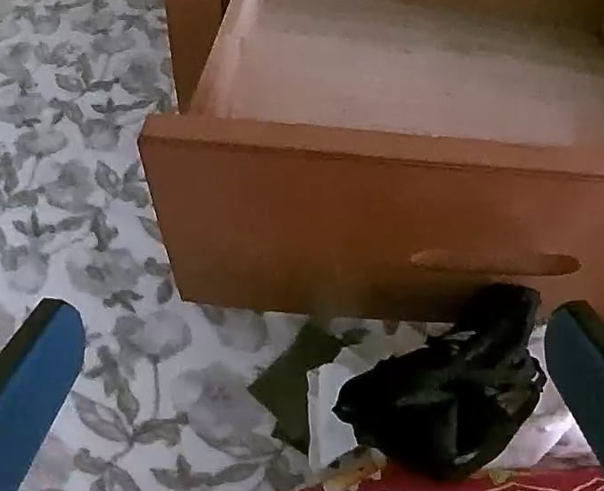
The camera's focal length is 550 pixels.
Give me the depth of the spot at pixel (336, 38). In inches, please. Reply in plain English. The range from the camera to the spot at pixel (336, 38) is 17.0 in.
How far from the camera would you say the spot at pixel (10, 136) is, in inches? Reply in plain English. In camera coordinates, the spot at pixel (10, 136) has a depth of 23.0 in.
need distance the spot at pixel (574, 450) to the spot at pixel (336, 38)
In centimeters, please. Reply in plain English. The spot at pixel (574, 450) and the spot at pixel (336, 38) are 36.1 cm apart.
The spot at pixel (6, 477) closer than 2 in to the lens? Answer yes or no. no
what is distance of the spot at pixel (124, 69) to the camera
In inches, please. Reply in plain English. From the lens, the spot at pixel (124, 69) is about 26.1 in away.
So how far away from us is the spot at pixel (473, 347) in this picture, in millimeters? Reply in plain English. The range from the camera to the spot at pixel (473, 347) is 270 mm.
